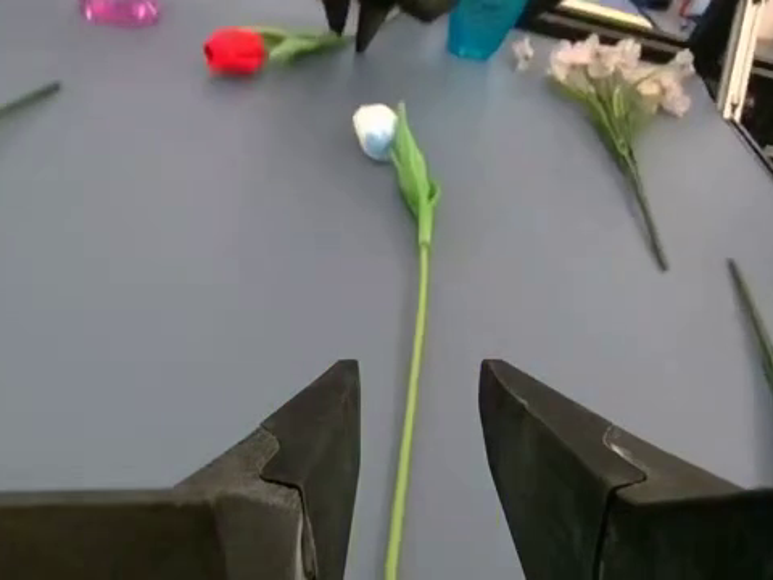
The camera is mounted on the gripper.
**fingertips—the white tulip located at (x=372, y=118) distance?
1: 19.8 inches
2: 6.4 inches
3: 35.0 inches
4: 11.3 inches**
4: 11.3 inches

**Guess how far the green stem located at (x=422, y=248) is from the lens.
1: 12.0 inches
2: 18.2 inches**
1: 12.0 inches

**What lateral correction lines the TCP up with the green stem located at (x=422, y=248)? (Unit: inches)**
right 0.7 inches

